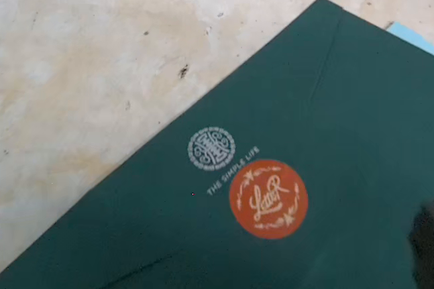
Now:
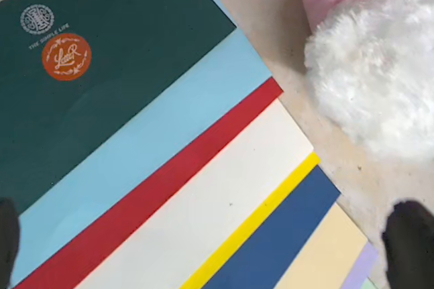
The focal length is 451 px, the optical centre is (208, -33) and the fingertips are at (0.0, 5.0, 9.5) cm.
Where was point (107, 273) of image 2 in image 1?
out of view
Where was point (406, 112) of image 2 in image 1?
out of view
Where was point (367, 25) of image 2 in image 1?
out of view
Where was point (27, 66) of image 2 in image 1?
[212, 223]
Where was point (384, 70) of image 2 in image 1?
out of view
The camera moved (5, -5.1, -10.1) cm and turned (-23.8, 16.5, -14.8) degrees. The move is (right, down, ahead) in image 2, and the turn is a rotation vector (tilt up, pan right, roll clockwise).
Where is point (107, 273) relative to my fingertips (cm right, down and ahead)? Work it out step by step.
Match in image 1: out of view, so can't triangulate
Depth ≈ 25.8 cm
Right of the camera ≈ -5.7 cm
Down from the camera ≈ 16.4 cm
From the fingertips = (right, down, depth) - fingertips = (-5.7, 16.4, 25.8) - (0.0, 5.0, 9.5) = (-5.7, 11.4, 16.3) cm
Between the fingers? no
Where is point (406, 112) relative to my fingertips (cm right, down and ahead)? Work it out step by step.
Match in image 1: out of view, so can't triangulate
Depth ≈ 26.6 cm
Right of the camera ≈ 11.7 cm
Down from the camera ≈ 8.0 cm
From the fingertips = (right, down, depth) - fingertips = (11.7, 8.0, 26.6) - (0.0, 5.0, 9.5) = (11.7, 3.0, 17.1) cm
Between the fingers? no
